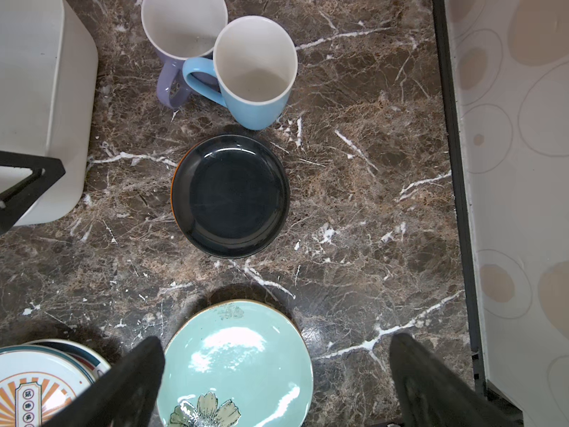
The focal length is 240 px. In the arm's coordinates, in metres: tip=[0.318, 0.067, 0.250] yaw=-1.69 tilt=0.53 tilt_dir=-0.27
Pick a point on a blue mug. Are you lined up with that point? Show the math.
Blue mug: pixel (241, 51)
Going straight down, the gripper lands at: (261, 260)
Error right in the picture ≈ -0.024 m
Error up in the picture ≈ 0.225 m
Picture right, in the arm's axes = (cos(yaw), sin(yaw)) = (cos(-1.69), sin(-1.69)) = (-0.119, -0.993)
Picture up, in the arm's axes = (-sin(yaw), cos(yaw)) = (0.993, -0.119)
Move = error right · picture right + error up · picture up = -0.024 · (-0.119, -0.993) + 0.225 · (0.993, -0.119) = (0.226, -0.003) m
New position = tip + move = (0.318, 0.067) + (0.226, -0.003) = (0.544, 0.064) m
Length of the move = √(0.226² + (-0.003)²) = 0.226 m
Lined up (within 0.02 m)? 0.226 ≥ 0.02, so no
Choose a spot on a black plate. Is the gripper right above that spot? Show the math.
Black plate: pixel (229, 183)
Going straight down, the gripper lands at: (261, 260)
Error right in the picture ≈ -0.043 m
Error up in the picture ≈ 0.100 m
Picture right, in the arm's axes = (cos(yaw), sin(yaw)) = (cos(-1.69), sin(-1.69)) = (-0.119, -0.993)
Picture up, in the arm's axes = (-sin(yaw), cos(yaw)) = (0.993, -0.119)
Move = error right · picture right + error up · picture up = -0.043 · (-0.119, -0.993) + 0.100 · (0.993, -0.119) = (0.104, 0.031) m
New position = tip + move = (0.318, 0.067) + (0.104, 0.031) = (0.422, 0.098) m
Length of the move = √(0.104² + 0.031²) = 0.109 m
Lined up (within 0.02 m)? 0.109 ≥ 0.02, so no
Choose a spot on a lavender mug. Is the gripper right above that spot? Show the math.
Lavender mug: pixel (184, 25)
Going straight down, the gripper lands at: (261, 260)
Error right in the picture ≈ -0.095 m
Error up in the picture ≈ 0.275 m
Picture right, in the arm's axes = (cos(yaw), sin(yaw)) = (cos(-1.69), sin(-1.69)) = (-0.119, -0.993)
Picture up, in the arm's axes = (-sin(yaw), cos(yaw)) = (0.993, -0.119)
Move = error right · picture right + error up · picture up = -0.095 · (-0.119, -0.993) + 0.275 · (0.993, -0.119) = (0.284, 0.062) m
New position = tip + move = (0.318, 0.067) + (0.284, 0.062) = (0.602, 0.129) m
Length of the move = √(0.284² + 0.062²) = 0.291 m
Lined up (within 0.02 m)? 0.291 ≥ 0.02, so no
